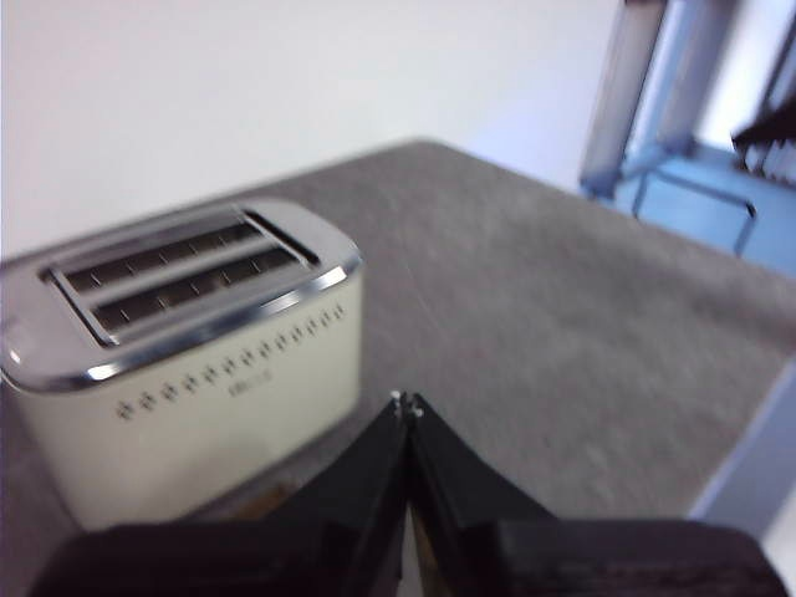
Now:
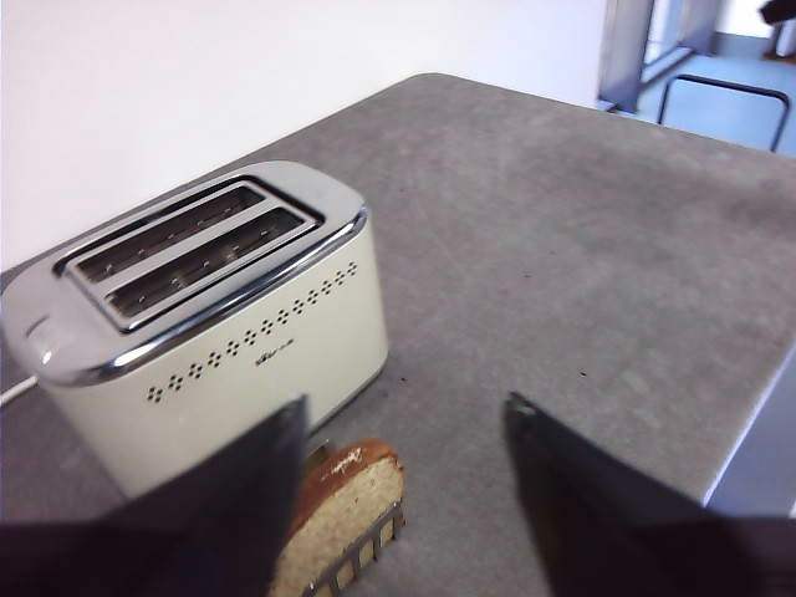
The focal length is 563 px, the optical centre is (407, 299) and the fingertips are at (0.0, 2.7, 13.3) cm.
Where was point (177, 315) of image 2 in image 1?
[160, 335]
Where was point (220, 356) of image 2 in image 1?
[198, 382]
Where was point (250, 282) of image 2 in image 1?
[238, 313]
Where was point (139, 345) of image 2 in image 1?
[118, 360]
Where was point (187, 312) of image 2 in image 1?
[170, 334]
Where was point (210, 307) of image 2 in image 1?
[195, 332]
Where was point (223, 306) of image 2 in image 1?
[208, 333]
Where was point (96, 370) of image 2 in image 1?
[70, 379]
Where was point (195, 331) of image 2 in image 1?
[177, 354]
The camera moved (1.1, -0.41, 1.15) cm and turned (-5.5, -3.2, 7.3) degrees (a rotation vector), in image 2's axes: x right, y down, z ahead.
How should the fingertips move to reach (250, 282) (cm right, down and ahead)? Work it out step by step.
Same point in image 1: (238, 313)
Lens distortion: small
Without the rotation = (238, 313) rotated by (5.5, 3.2, -7.3) degrees = (271, 278)
Disparity in x = 271 - 250 = 21 px
Pixels from centre = 271 - 407 = -136 px
Depth = (focal length * move right - pixels from centre * move ahead) / disparity = (563 * 1.1 - (-136) * 1.15) / 21 = (619.3 - (-156.4)) / 21 = 775.7 / 21 = 36.9 cm
Right of the camera = (x - centre x) * depth / focal length = (250 - 407) * 36.9 / 563 = -10.3 cm
Down from the camera = (y - centre y) * depth / focal length = (282 - 299) * 36.9 / 563 = -1.1 cm
Offset = (right, down, depth) - fingertips = (-10.3, -1.1, 36.9) - (0.0, 2.7, 13.3) = (-10.3, -3.8, 23.6) cm
Would the fingertips close on that exact spot? no
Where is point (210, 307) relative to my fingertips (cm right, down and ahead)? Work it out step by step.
Same point in image 1: (195, 332)
Lens distortion: small
Without the rotation = (195, 332) rotated by (5.5, 3.2, -7.3) degrees = (233, 302)
Disparity in x = 233 - 210 = 23 px
Pixels from centre = 233 - 407 = -174 px
Depth = (focal length * move right - pixels from centre * move ahead) / disparity = (563 * 1.1 - (-174) * 1.15) / 23 = (619.3 - (-200.1)) / 23 = 819.4 / 23 = 35.6 cm
Right of the camera = (x - centre x) * depth / focal length = (210 - 407) * 35.6 / 563 = -12.5 cm
Down from the camera = (y - centre y) * depth / focal length = (307 - 299) * 35.6 / 563 = 0.5 cm
Offset = (right, down, depth) - fingertips = (-12.5, 0.5, 35.6) - (0.0, 2.7, 13.3) = (-12.5, -2.2, 22.3) cm
Would the fingertips close on that exact spot? no
